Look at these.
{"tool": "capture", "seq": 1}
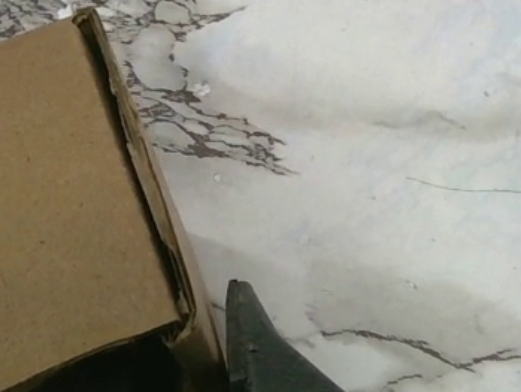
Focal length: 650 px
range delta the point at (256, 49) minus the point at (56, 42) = 10.8cm.
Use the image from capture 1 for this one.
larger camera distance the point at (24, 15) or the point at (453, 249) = The point at (24, 15).
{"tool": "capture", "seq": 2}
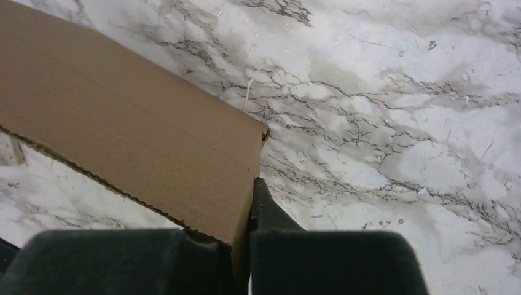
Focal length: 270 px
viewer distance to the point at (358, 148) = 24.9cm.
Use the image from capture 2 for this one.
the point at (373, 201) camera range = 26.2cm.
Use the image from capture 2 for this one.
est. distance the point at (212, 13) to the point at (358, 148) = 17.8cm.
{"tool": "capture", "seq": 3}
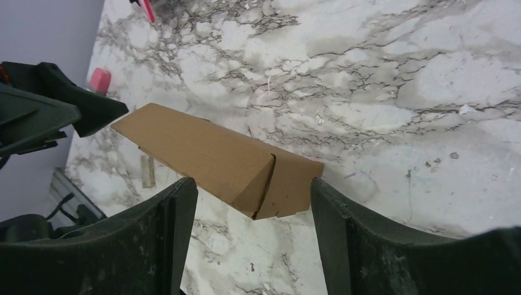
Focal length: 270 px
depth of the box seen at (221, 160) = 20.3cm.
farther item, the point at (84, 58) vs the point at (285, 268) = The point at (84, 58).
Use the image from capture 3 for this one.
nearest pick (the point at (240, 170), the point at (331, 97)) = The point at (240, 170).
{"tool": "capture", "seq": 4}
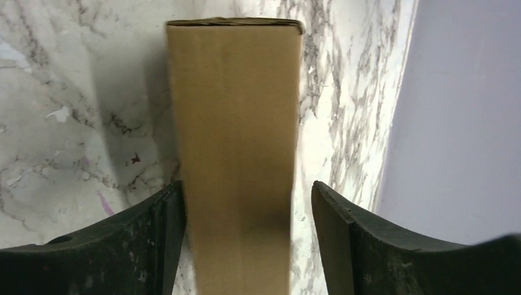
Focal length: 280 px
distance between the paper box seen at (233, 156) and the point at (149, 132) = 7.5cm.
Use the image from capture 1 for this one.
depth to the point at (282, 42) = 19.9cm.
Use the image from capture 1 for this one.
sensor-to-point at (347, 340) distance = 16.5cm.
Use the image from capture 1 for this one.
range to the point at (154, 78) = 19.9cm.
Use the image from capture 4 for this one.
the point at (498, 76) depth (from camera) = 44.1cm.
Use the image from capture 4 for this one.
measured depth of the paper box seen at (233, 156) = 12.3cm.
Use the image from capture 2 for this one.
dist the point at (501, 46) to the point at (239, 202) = 25.8cm.
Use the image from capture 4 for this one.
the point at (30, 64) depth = 12.1cm.
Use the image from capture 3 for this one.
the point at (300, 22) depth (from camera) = 30.1cm.
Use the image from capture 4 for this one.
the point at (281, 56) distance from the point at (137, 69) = 9.1cm.
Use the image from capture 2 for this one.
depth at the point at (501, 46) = 21.7cm.
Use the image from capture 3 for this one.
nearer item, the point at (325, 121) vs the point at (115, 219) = The point at (115, 219).
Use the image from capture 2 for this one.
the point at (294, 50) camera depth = 23.0cm.
